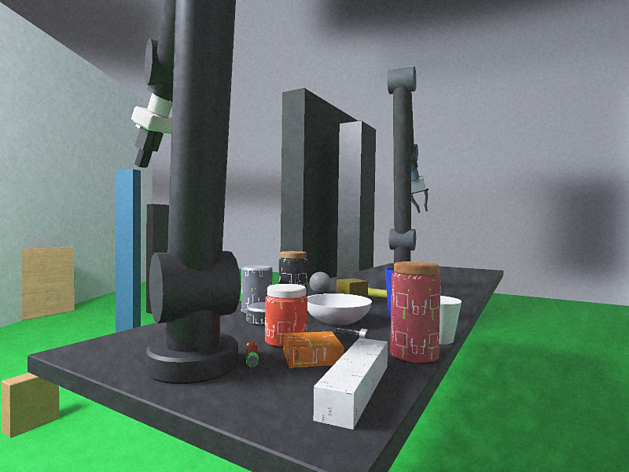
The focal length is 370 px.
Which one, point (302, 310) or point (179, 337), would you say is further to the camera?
point (302, 310)

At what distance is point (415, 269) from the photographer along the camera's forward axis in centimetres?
57.4

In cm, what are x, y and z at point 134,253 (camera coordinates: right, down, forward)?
(-91.9, 9.0, 190.1)

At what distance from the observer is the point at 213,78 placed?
48.4cm

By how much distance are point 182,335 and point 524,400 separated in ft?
6.18

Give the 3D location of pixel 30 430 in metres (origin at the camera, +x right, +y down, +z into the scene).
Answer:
(-1.132, 0.775, 1.487)

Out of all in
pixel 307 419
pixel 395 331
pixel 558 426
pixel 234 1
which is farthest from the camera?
pixel 558 426

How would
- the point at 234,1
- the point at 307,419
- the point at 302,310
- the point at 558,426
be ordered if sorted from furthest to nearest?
1. the point at 558,426
2. the point at 302,310
3. the point at 234,1
4. the point at 307,419

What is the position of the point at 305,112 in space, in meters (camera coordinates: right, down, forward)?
(-0.051, -0.688, 2.086)

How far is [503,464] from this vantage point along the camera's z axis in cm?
131.9

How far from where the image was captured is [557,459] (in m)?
1.35

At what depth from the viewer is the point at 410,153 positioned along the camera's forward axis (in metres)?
1.19

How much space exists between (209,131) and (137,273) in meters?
1.66

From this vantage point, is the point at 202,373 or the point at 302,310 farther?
the point at 302,310

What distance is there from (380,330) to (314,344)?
0.24 meters

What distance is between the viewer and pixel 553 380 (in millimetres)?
2053

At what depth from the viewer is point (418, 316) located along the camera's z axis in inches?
22.51

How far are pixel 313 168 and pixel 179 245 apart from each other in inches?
67.93

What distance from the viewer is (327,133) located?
7.592 feet

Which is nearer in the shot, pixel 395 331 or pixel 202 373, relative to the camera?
pixel 202 373

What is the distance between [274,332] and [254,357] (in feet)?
0.29

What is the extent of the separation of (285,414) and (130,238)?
1.75 metres

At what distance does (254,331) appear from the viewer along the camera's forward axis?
74.4 cm
